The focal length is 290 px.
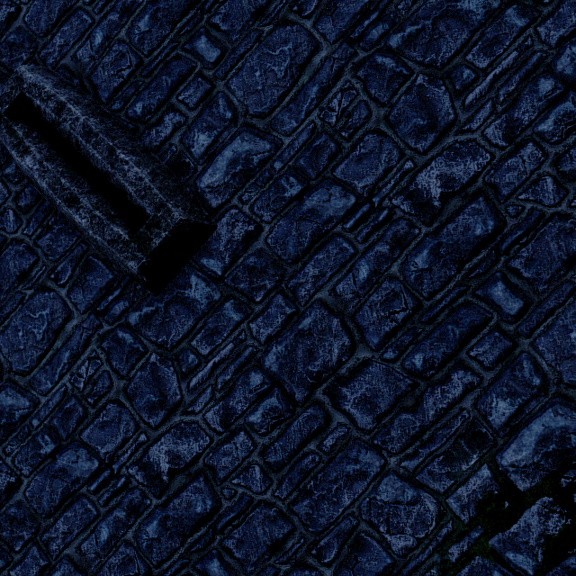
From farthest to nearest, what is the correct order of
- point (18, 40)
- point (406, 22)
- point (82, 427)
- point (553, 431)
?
point (18, 40) → point (82, 427) → point (406, 22) → point (553, 431)

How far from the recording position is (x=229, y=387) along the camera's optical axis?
2668 mm

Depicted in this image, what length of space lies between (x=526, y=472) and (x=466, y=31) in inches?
148

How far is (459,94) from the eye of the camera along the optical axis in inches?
98.0

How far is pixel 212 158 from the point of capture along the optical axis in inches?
108

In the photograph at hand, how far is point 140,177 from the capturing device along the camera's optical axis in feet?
8.47

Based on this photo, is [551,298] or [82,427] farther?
[82,427]

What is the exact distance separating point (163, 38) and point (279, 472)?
14.1 ft

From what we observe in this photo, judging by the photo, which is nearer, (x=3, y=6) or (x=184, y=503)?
(x=184, y=503)

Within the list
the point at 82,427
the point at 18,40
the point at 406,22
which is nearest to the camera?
the point at 406,22

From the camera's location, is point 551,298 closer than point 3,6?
Yes

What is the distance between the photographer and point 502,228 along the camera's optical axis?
2416mm

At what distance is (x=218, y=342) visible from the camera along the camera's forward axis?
2693 mm

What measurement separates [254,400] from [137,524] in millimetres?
1663

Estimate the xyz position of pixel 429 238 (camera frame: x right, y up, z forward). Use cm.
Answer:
(122, 42, 249)

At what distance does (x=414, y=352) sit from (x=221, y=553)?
99.6 inches

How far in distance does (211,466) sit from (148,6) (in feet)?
14.8

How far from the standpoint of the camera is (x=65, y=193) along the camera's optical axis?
2672mm

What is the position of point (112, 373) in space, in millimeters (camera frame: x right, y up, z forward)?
(-1721, -832, 2816)

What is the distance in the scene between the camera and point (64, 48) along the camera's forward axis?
2.99m

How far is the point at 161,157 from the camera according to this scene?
2.82 meters

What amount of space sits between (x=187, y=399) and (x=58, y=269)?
6.11 ft

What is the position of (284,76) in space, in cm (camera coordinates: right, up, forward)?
(-3, 197, 269)
